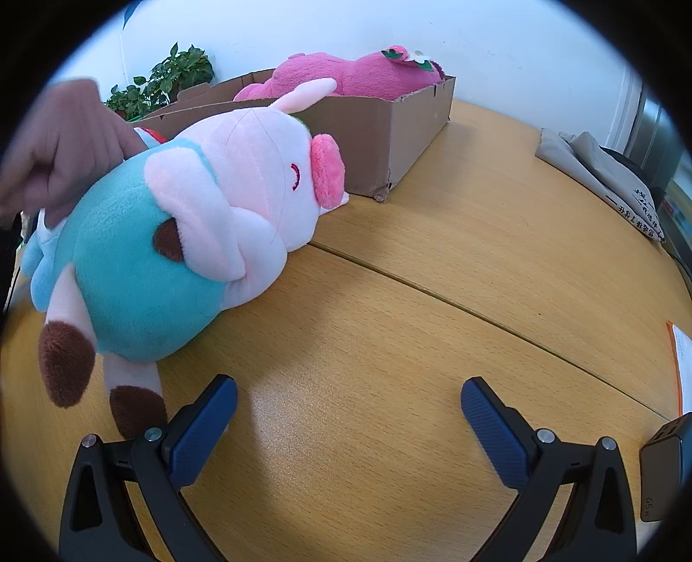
[request] Depth comparison between the pink plush near (359, 76) and the cardboard box near (389, 130): which is farther?
[reply] The pink plush.
[request] Depth comparison between the spot at pixel (422, 151) and the pig plush near (173, 234): which is farther?
[reply] The spot at pixel (422, 151).
[request] Depth comparison between the spot at pixel (334, 378) and the spot at pixel (257, 155): which is farther?
[reply] The spot at pixel (334, 378).
